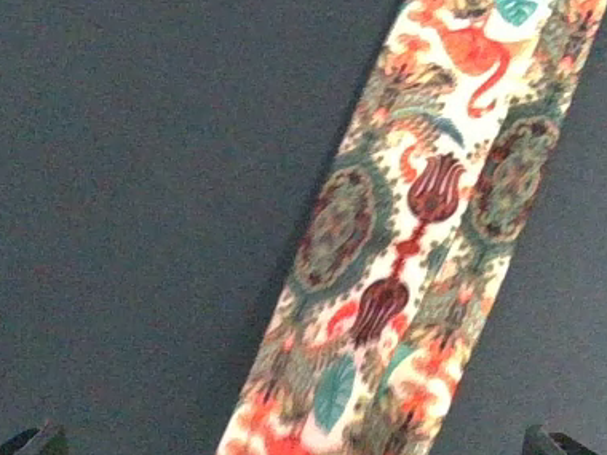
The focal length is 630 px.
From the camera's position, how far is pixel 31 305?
18.2cm

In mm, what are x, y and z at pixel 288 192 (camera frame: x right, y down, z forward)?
(-4, -9, 169)

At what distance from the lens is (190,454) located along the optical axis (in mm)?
168

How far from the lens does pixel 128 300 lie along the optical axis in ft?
0.58

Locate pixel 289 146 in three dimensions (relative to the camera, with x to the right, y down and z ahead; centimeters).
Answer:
(-0.4, -2.2, 17.1)

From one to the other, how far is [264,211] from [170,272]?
32 millimetres

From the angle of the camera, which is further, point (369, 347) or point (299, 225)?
point (299, 225)

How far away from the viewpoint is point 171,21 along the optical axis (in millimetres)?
182

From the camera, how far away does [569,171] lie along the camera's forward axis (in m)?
0.15

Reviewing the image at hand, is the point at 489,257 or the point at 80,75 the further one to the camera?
the point at 80,75

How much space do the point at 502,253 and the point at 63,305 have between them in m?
0.12

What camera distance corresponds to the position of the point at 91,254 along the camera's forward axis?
7.08 inches

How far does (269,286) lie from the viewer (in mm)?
168

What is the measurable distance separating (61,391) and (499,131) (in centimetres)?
13.9

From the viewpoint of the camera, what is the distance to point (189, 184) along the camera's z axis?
0.18m

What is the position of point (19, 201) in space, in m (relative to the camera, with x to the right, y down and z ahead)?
(-0.085, -0.008, 0.186)

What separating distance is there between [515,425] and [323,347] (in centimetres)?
5.2

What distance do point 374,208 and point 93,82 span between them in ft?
0.31

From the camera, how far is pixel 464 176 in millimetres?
148

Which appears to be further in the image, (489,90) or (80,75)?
(80,75)

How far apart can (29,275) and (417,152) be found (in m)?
0.12
